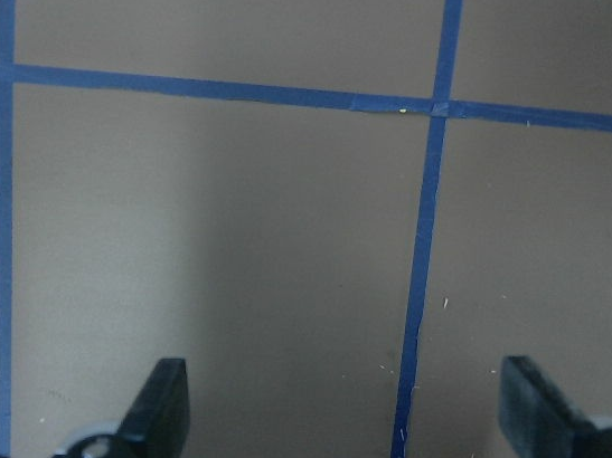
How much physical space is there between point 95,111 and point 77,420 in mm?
185

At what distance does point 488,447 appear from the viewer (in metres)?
0.325

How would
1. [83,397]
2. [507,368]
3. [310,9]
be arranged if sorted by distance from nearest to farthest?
[507,368]
[310,9]
[83,397]

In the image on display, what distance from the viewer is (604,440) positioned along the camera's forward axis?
9.7 cm

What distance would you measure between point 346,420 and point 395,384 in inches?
1.48

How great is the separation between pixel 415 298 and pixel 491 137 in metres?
0.104

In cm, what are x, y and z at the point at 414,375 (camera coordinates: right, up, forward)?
(6.6, -9.0, 31.8)

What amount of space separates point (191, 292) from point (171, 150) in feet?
0.274

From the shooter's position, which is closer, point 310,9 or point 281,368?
point 310,9

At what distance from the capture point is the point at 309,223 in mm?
306

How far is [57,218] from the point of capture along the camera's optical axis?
0.988ft

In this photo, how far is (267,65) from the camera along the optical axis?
296 mm

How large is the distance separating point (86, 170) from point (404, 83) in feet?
0.617

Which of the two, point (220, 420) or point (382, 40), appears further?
point (220, 420)

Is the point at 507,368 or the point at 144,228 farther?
the point at 144,228

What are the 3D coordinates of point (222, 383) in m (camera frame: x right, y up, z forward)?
(-0.051, -0.094, 0.315)

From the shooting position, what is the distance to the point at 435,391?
320mm

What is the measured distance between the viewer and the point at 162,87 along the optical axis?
295 mm

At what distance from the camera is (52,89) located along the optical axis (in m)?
0.293

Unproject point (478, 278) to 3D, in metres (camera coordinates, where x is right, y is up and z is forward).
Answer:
(0.103, -0.030, 0.313)

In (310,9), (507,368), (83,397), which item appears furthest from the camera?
(83,397)

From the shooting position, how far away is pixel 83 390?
12.30 inches

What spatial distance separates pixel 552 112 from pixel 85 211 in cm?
27.6
